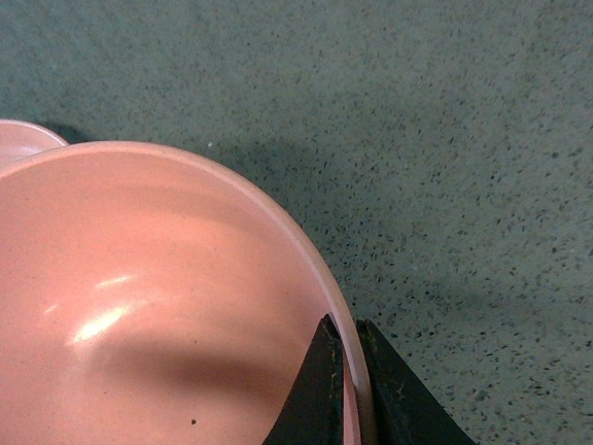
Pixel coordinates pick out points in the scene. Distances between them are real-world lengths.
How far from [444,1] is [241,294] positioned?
0.24 meters

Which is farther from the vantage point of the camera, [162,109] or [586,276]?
[162,109]

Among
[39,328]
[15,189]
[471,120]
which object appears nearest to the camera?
[15,189]

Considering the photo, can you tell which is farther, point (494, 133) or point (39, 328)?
point (494, 133)

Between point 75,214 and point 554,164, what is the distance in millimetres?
220

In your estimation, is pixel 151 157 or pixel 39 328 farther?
pixel 39 328

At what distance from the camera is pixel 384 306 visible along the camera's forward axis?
201 millimetres

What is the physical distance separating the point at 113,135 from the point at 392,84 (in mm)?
190

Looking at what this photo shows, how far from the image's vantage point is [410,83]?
0.25 m

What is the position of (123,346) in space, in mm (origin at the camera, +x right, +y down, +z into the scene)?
(-61, 43, 141)

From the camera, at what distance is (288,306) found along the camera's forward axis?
123 millimetres

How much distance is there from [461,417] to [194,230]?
0.14m

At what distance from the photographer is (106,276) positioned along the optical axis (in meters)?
0.14

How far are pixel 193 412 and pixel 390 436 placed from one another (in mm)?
88

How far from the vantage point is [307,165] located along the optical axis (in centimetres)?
24.3

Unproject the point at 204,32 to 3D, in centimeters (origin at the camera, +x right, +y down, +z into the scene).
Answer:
(-6.9, -14.1, 30.8)

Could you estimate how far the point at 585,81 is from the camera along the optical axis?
0.22 m

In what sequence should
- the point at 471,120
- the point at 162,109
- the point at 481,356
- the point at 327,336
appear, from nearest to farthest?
the point at 327,336
the point at 481,356
the point at 471,120
the point at 162,109

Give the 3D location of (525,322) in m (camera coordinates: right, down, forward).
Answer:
(0.104, 0.046, 0.184)

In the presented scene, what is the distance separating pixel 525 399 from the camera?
172 mm

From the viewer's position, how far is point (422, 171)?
225 millimetres

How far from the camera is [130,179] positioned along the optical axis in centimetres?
11.6

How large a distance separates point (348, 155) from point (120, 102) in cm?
17.4
